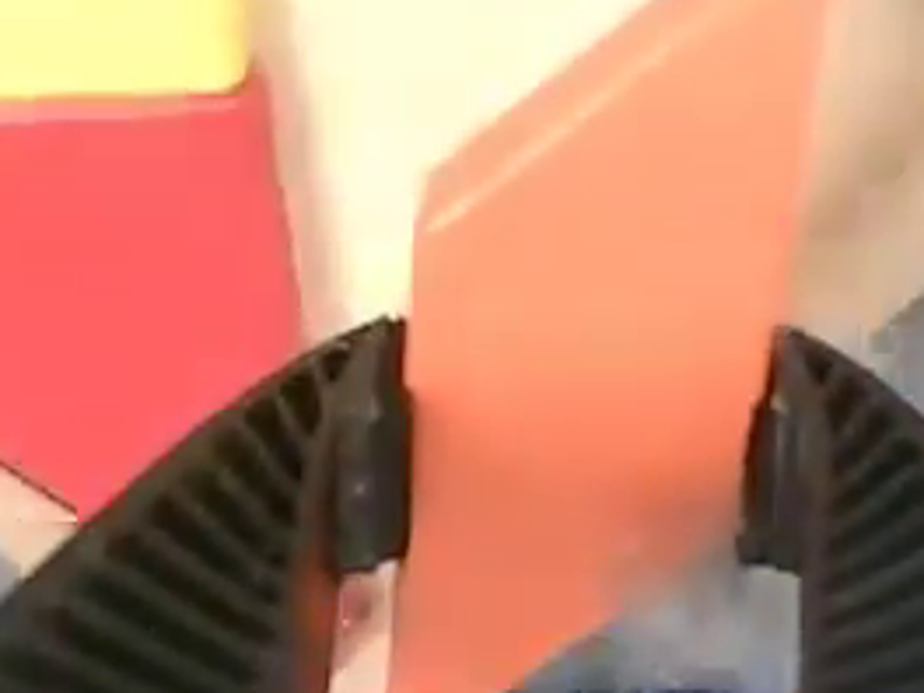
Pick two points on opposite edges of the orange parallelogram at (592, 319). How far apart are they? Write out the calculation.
Actual span ≈ 2.9 cm
Endpoints: (414, 299), (772, 341)
Apparent span = √((772 - 414)² + (341 - 299)²) = 360 px
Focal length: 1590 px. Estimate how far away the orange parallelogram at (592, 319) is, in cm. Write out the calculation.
Depth = focal length × actual span / apparent span = 1590 × 2.9 / 360 = 12.8 cm
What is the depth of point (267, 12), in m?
0.155
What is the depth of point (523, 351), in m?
0.127
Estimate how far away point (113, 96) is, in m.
0.154
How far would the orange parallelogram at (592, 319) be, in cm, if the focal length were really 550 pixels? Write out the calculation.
Depth = focal length × actual span / apparent span = 550 × 2.9 / 360 = 4.4 cm
